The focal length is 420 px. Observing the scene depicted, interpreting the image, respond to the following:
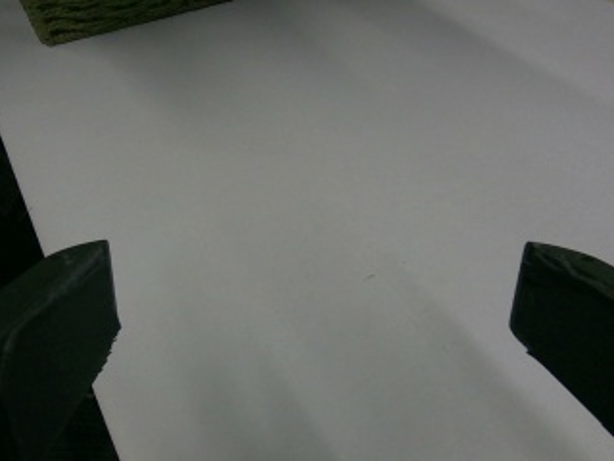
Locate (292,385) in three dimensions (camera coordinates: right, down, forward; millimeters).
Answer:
(-6, 58, 156)

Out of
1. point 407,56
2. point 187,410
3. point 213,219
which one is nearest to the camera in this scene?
point 187,410

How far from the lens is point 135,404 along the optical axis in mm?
146

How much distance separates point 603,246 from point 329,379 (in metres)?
0.153

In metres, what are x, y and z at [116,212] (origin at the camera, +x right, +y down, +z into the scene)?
(-0.094, -0.009, 0.199)

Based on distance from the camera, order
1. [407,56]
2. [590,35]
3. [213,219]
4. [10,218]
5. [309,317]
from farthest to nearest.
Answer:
[590,35], [407,56], [10,218], [213,219], [309,317]

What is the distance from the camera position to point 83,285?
72 mm

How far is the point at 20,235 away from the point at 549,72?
0.380 meters

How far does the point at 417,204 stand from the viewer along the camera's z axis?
21.9 centimetres

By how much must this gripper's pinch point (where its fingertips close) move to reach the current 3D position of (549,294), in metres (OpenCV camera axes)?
(0.043, 0.005, -0.034)

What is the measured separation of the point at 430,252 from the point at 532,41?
242mm

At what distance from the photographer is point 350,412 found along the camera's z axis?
0.152m

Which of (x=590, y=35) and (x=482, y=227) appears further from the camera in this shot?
(x=590, y=35)

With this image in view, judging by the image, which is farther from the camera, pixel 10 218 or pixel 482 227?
pixel 10 218

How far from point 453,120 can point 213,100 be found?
0.151 meters

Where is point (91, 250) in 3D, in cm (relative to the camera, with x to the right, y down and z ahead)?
(-4.2, 0.4, 7.8)

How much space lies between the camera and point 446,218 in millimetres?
215

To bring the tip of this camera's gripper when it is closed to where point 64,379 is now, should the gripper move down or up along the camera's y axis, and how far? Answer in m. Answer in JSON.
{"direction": "down", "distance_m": 0.018}

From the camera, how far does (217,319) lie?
0.169m

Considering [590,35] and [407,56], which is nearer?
[407,56]

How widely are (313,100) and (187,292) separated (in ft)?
0.506

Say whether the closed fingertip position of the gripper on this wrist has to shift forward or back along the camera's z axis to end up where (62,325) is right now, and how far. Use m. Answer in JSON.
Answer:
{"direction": "back", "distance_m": 0.047}

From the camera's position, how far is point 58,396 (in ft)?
0.211

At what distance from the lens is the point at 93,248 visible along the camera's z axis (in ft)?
0.258

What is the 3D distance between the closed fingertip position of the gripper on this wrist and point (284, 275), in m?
0.075

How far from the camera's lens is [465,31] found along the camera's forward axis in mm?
341

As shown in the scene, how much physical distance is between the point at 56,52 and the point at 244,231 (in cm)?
21.2
